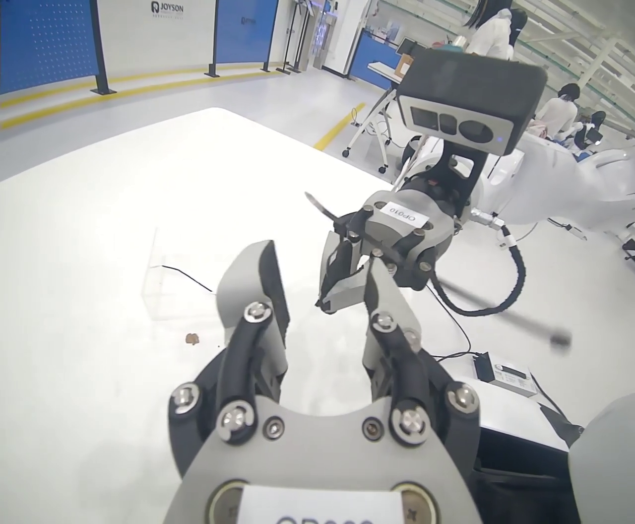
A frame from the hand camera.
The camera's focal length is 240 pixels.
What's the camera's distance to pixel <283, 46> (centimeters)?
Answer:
Around 370.9 cm.
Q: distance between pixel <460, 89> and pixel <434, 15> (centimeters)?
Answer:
Around 560.8 cm.
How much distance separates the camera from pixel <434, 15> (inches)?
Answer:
Around 141.5 in.
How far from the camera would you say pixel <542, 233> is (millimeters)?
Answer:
Around 2447 mm.
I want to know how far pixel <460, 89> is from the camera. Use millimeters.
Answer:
Around 113 mm.
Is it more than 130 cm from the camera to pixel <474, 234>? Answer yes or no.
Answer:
Yes.
